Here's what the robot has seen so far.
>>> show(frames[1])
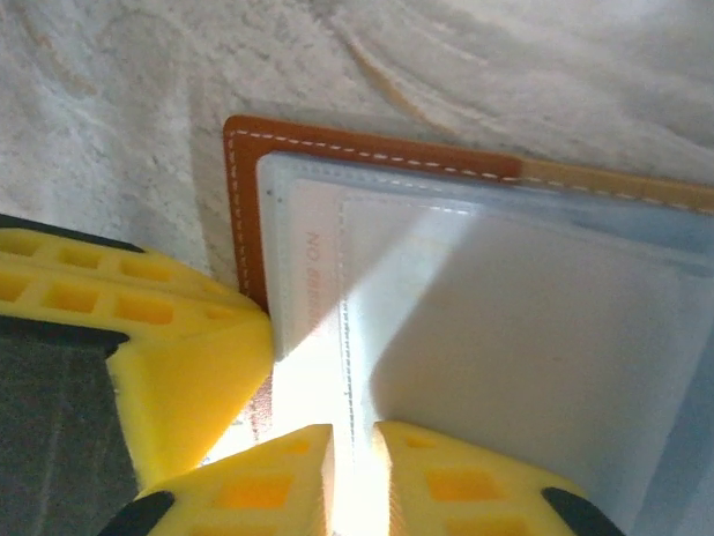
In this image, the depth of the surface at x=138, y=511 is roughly 60 millimetres.
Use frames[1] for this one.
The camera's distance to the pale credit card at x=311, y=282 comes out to 91 millimetres.
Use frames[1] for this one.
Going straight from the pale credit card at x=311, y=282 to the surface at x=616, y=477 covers 62 millimetres.
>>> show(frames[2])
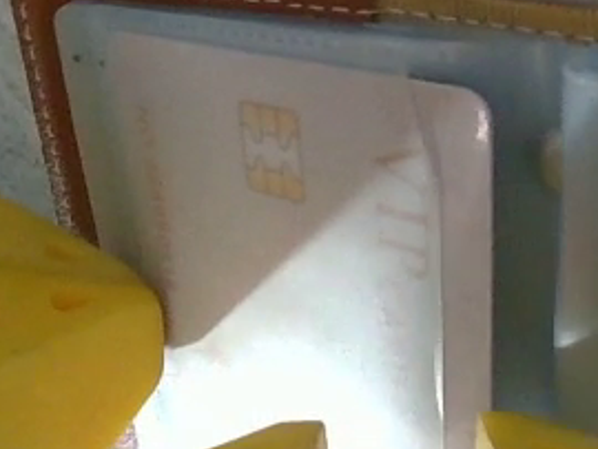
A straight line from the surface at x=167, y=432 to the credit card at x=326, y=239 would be 56 millimetres long.
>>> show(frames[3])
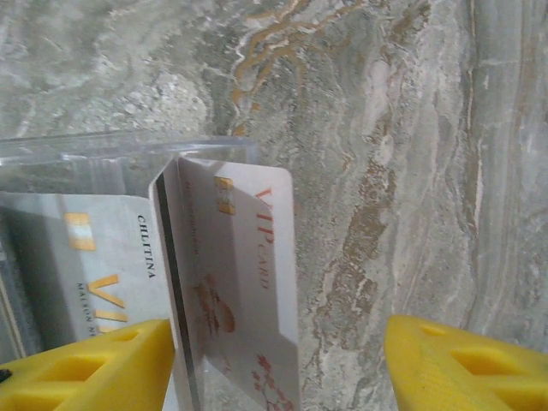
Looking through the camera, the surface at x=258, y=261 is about 91 millimetres away.
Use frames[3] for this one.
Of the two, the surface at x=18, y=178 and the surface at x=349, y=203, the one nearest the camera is the surface at x=18, y=178.
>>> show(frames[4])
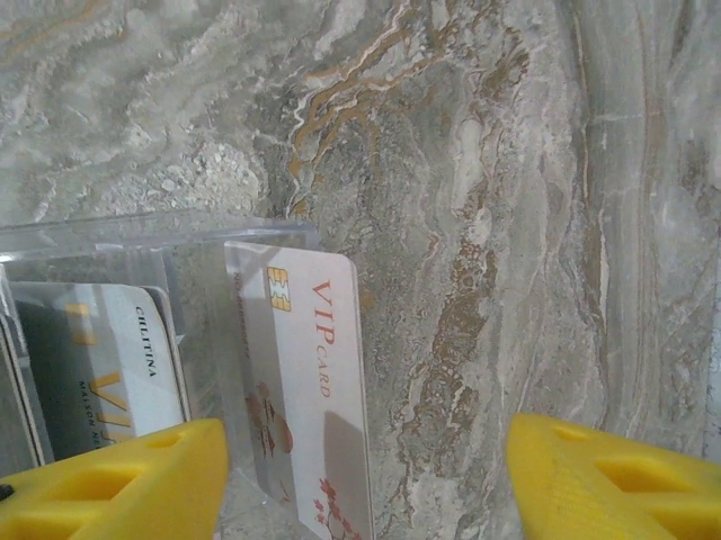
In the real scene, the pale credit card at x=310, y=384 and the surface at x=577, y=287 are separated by 185 millimetres, point to point.
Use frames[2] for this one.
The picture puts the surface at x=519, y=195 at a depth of 84 millimetres.
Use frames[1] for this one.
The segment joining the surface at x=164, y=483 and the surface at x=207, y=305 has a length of 35 millimetres.
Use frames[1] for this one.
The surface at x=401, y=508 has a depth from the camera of 63 millimetres.
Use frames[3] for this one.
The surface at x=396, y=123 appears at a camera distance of 189 millimetres.
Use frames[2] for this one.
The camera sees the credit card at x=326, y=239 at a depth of 101 millimetres.
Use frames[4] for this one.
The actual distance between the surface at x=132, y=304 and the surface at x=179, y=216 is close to 58 millimetres.
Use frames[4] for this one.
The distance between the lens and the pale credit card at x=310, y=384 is 109 millimetres.
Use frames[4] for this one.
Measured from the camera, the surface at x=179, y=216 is 151 millimetres away.
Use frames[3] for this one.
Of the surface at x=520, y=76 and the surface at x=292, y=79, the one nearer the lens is the surface at x=292, y=79.
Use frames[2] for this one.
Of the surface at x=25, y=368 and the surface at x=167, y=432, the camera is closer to the surface at x=25, y=368.
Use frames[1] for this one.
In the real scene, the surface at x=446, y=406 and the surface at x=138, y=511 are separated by 51 millimetres, point to point.
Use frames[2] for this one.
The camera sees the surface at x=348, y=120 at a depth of 92 millimetres.
